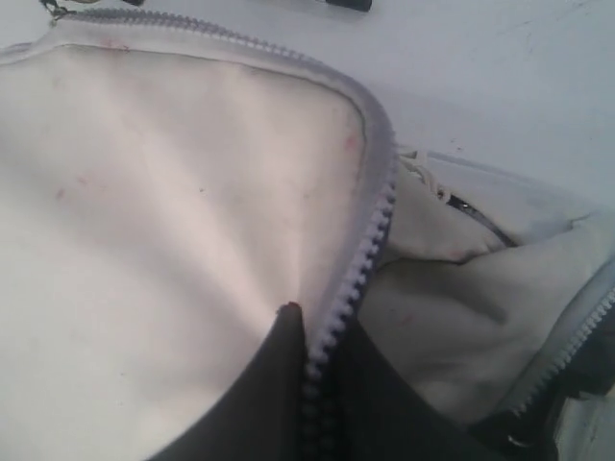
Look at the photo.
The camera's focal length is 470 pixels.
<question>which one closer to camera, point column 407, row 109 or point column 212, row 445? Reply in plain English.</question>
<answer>Point column 212, row 445 is nearer the lens.</answer>
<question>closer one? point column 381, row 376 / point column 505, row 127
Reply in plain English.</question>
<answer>Point column 381, row 376 is nearer the lens.</answer>
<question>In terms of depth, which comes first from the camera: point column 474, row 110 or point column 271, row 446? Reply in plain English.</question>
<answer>Point column 271, row 446 sits closer.</answer>
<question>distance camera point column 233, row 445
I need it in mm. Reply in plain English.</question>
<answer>Approximately 63 mm.</answer>
